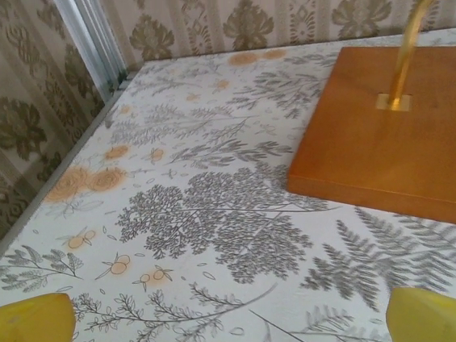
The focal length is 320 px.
If I wanted my jaws lined up with the glossy wooden board at column 410, row 162, how far would I slide sideways? Give it in meters. Use a full sentence.
Lining my fingers up with the glossy wooden board at column 410, row 162 takes a sideways move of 0.122 metres to the right.
Give the along-axis distance from the fingertip plane to the glossy wooden board at column 410, row 162. Give it in meters. Use a full sentence.
Only counting the approach direction, the glossy wooden board at column 410, row 162 is forward of the fingertip plane by 0.127 metres.
